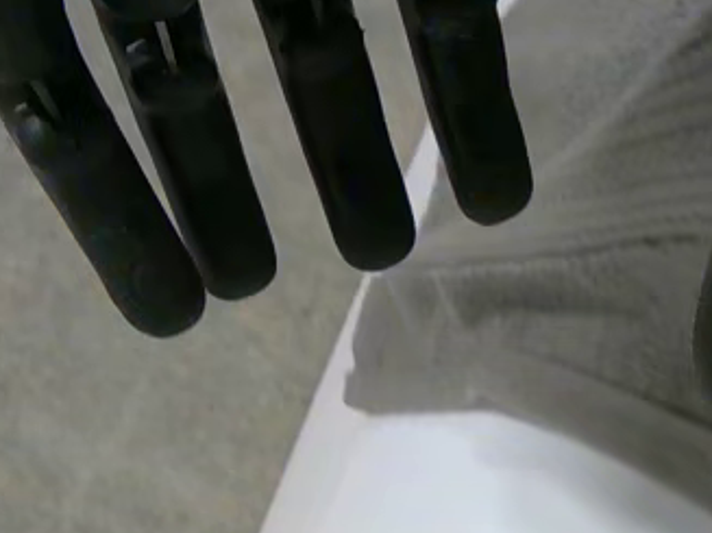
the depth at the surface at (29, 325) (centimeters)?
59.5
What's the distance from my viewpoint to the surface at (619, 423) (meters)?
0.222
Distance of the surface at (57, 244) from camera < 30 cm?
No.
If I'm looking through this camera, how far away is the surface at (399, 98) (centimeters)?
64.1
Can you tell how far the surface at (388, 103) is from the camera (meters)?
0.640
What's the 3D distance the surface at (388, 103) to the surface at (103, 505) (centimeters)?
35.5
